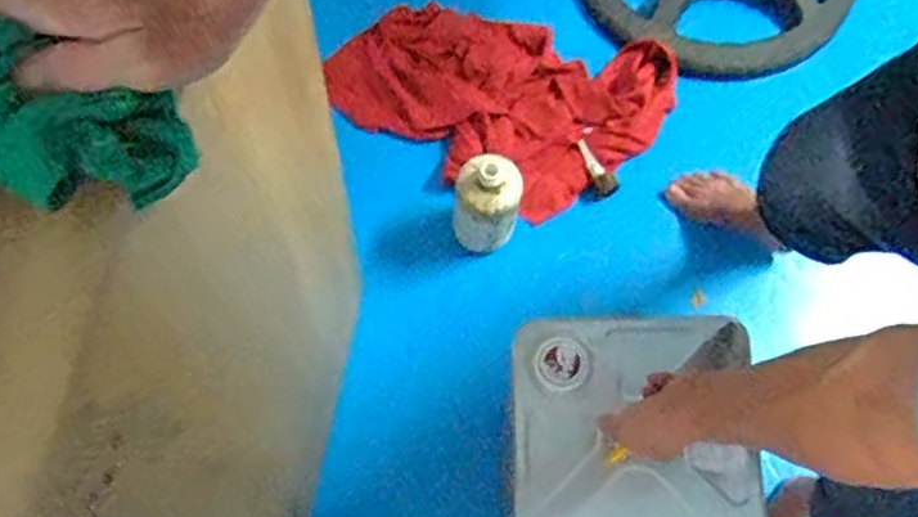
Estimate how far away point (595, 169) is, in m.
1.274
